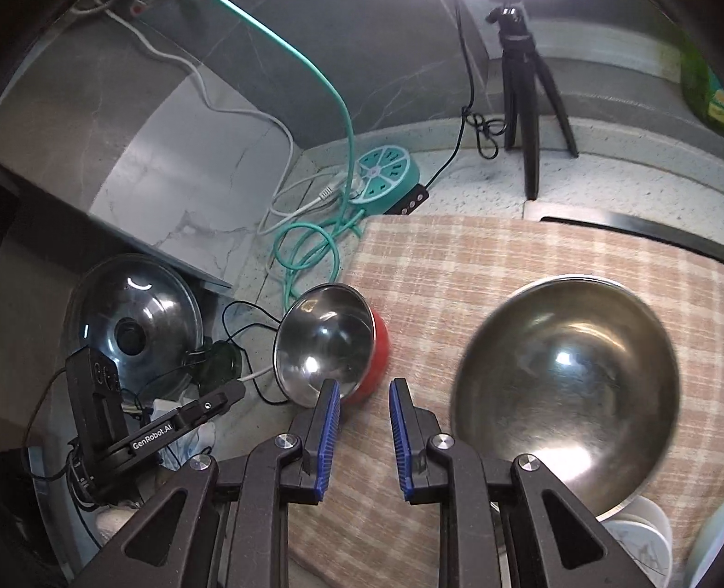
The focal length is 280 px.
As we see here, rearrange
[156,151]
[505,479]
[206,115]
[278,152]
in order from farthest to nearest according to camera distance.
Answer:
[278,152] > [206,115] > [156,151] > [505,479]

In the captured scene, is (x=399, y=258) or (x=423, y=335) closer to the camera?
(x=423, y=335)

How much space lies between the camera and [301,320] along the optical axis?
0.270m

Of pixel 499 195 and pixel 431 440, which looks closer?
pixel 431 440

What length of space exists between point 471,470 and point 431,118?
40.7 cm

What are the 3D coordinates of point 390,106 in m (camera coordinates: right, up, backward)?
(0.039, 0.269, -0.339)

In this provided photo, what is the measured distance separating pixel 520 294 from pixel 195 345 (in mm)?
551

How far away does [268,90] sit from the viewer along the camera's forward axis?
358mm

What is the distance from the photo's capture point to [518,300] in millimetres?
147

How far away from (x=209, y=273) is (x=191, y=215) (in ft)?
0.318

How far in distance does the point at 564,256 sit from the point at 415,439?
0.711 feet

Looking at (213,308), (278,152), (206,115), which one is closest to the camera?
(206,115)

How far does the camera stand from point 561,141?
25.0cm

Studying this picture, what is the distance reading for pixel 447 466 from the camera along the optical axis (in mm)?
68

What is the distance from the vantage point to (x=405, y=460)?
72 mm

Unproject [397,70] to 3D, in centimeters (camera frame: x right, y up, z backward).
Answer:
(4.4, 28.3, -27.4)

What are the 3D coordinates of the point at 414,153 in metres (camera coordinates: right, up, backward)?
(0.081, 0.219, -0.397)

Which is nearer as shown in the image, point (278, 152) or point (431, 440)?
point (431, 440)

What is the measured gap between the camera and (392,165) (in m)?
0.368

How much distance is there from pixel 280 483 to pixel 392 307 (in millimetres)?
224

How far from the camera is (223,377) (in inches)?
16.78

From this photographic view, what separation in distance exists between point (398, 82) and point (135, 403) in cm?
60.8

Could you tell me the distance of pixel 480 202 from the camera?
1.000 feet
